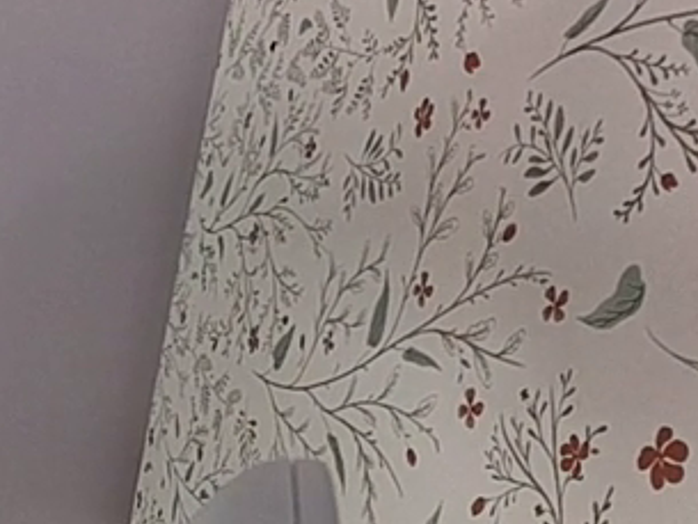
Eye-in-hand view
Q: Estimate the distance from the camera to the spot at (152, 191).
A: About 739 mm.
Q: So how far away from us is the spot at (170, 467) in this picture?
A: About 616 mm.
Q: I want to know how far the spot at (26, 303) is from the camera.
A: About 695 mm.
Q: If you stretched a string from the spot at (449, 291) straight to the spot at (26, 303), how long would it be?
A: About 518 mm.
